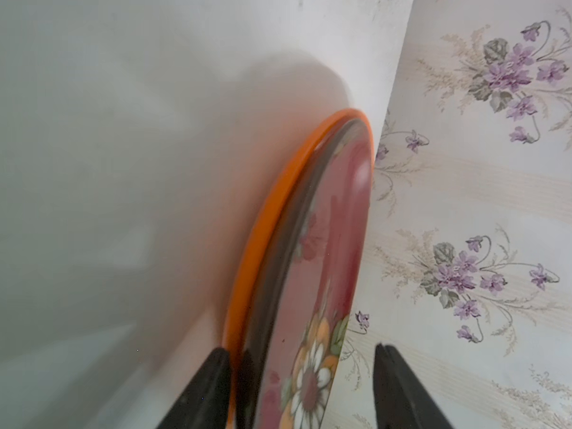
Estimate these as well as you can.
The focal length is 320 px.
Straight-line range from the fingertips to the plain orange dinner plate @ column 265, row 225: 4.0 centimeters.
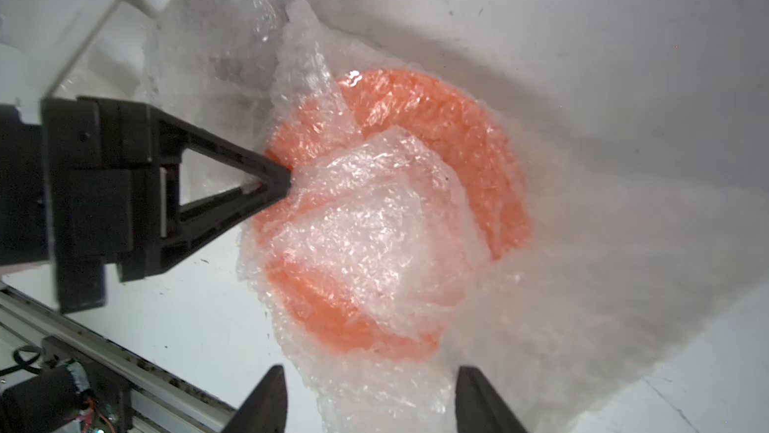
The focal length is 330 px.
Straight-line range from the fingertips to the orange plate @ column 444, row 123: 11.6 centimeters.
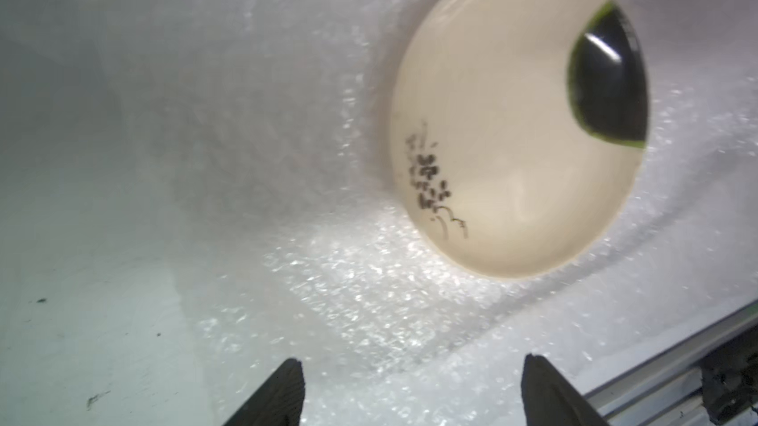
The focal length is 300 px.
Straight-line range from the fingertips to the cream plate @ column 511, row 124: 13.3 centimeters.
